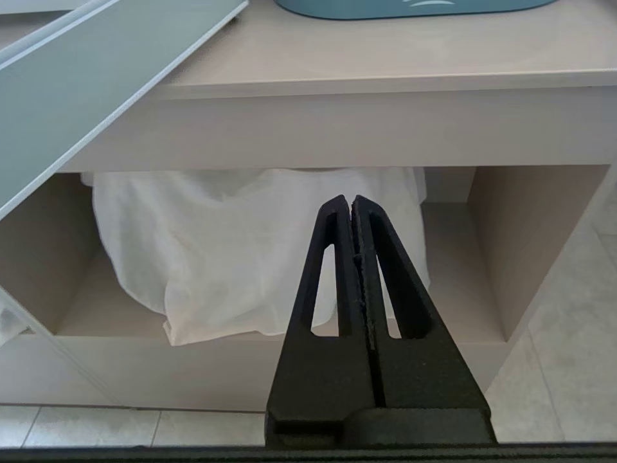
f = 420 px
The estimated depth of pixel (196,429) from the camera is 1027 mm.
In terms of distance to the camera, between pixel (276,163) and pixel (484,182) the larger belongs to pixel (484,182).
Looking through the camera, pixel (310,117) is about 382 mm away.
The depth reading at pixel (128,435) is 1028 mm.
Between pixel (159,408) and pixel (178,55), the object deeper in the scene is pixel (159,408).
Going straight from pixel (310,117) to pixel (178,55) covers 123 mm.
